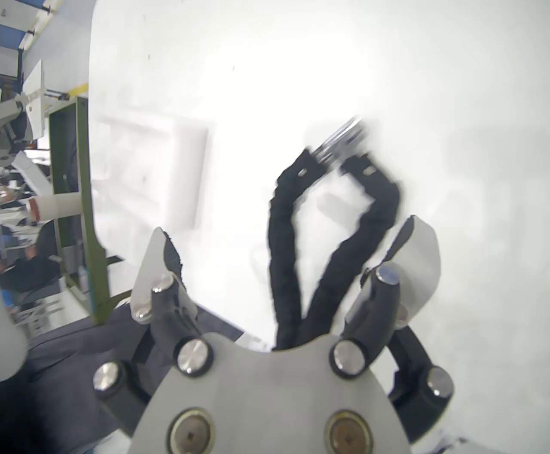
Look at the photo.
what depth is the spot at (328, 388) at
No need to be exact. -> 5 centimeters
Work out how far the spot at (217, 206) is from the spot at (233, 51). No need to be exact. -> 20 centimeters
Along the camera's optical axis, how much farther is the spot at (124, 242) than the spot at (256, 112)? No need to be exact. -> 21 centimeters
How far from the camera would you say the spot at (132, 345) is? No need to be exact. -> 7 centimeters
So is the spot at (217, 206) further from the camera than 50 centimeters, would you say? (yes/no) -> No
